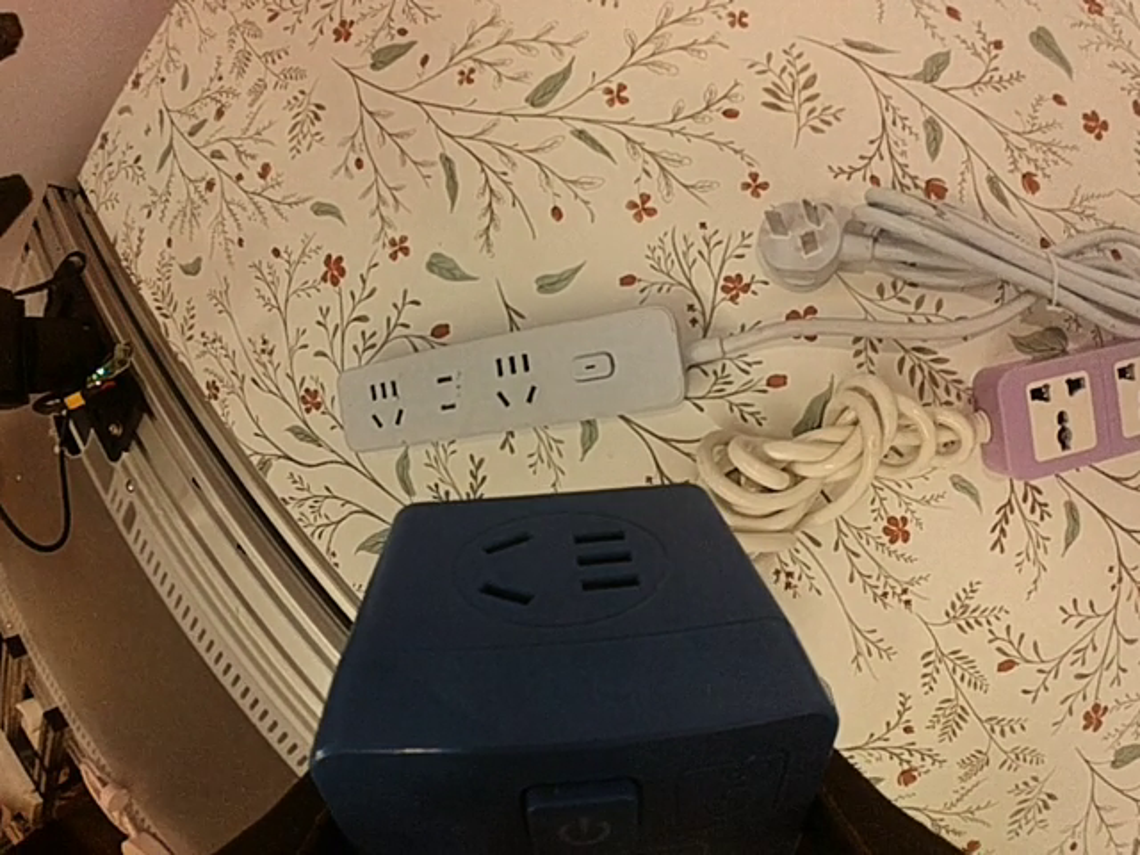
> If pixels are streamed from the bottom row upward, does the plug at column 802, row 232 arrive after the white power strip?
Yes
> If the white power strip started tipping sideways toward the plug, which side of the white power strip, left or right as the camera sees it, would need a brace?
Right
> Does a band rising from the image's bottom edge touch the plug before it touches the white power strip?
No
> If the white power strip started tipping sideways toward the plug, which side of the white power strip, left or right as the camera sees it, would need a brace?
Right
